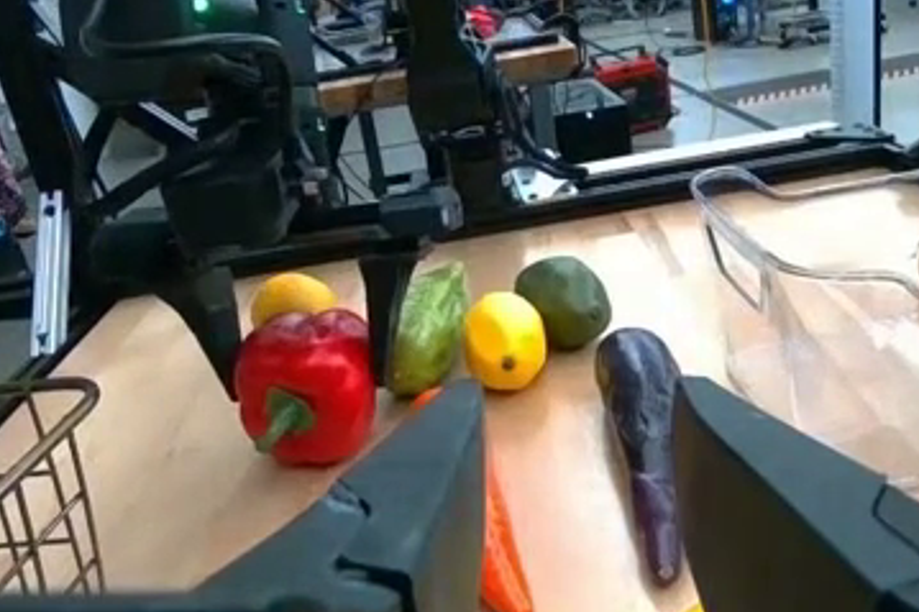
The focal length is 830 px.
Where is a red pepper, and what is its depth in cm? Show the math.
Location: (305, 387)
Opposite edges: (301, 312), (310, 463)
Span in pixels = sqrt((310 - 301)^2 + (463 - 312)^2) = 151 px
True span: about 7.9 cm
Depth = focal length * true span / span in pixels = 830 * 7.9 / 151 = 43.4 cm
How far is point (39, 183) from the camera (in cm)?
74.1
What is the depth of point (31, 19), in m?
0.698
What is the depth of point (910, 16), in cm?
492.9
